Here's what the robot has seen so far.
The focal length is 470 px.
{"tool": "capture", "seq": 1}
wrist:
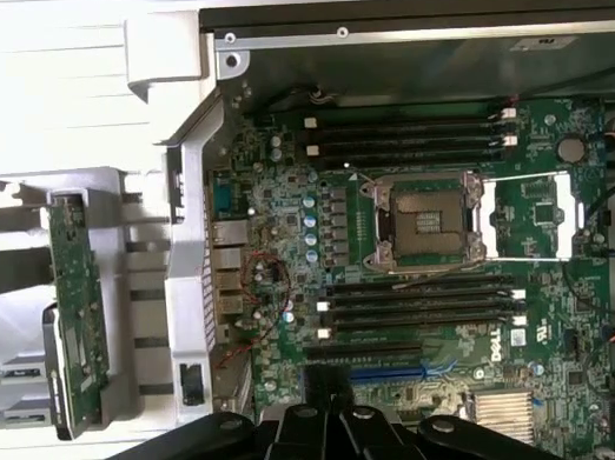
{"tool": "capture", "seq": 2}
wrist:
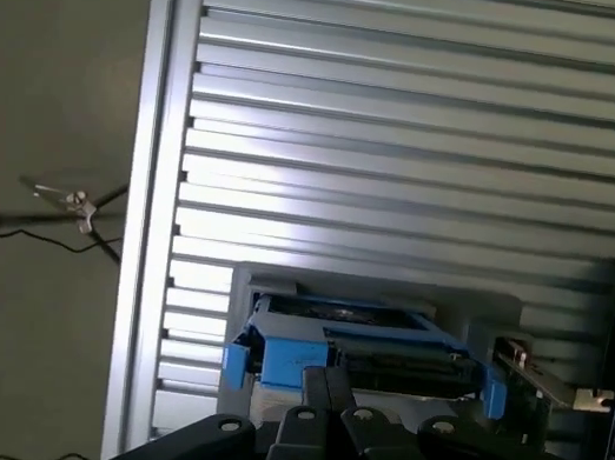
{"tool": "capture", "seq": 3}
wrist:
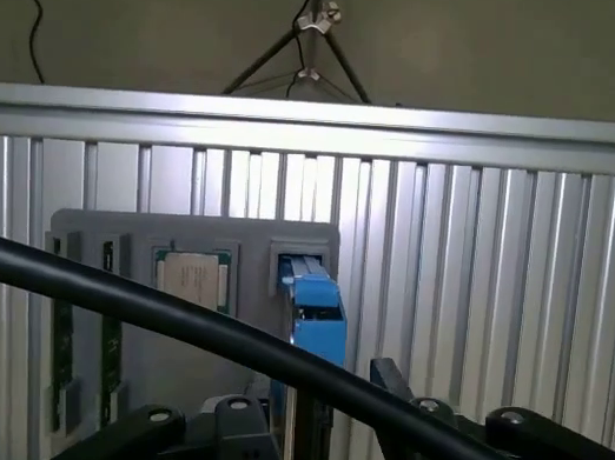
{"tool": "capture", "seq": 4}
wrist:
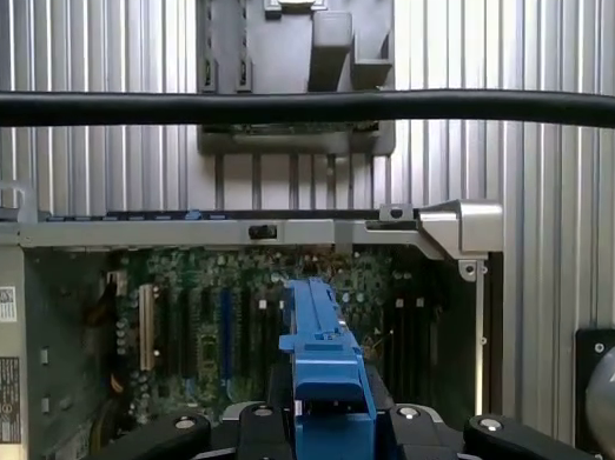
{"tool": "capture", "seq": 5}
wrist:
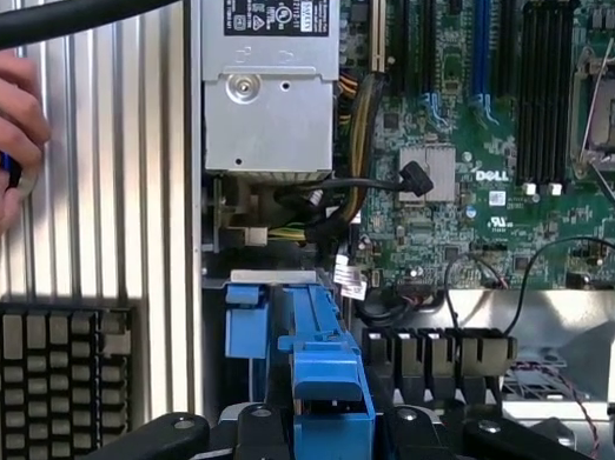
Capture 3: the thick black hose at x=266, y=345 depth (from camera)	8 cm
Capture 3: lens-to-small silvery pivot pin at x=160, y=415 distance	10 cm
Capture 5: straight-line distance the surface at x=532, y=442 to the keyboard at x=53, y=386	38 cm
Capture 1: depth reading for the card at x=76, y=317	31 cm
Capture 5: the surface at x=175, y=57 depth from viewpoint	39 cm
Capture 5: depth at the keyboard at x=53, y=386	36 cm
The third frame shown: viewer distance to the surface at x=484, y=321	35 cm
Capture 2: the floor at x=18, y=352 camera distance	121 cm
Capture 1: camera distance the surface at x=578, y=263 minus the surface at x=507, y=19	16 cm
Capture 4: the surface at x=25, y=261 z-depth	32 cm
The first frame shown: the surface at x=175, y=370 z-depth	21 cm
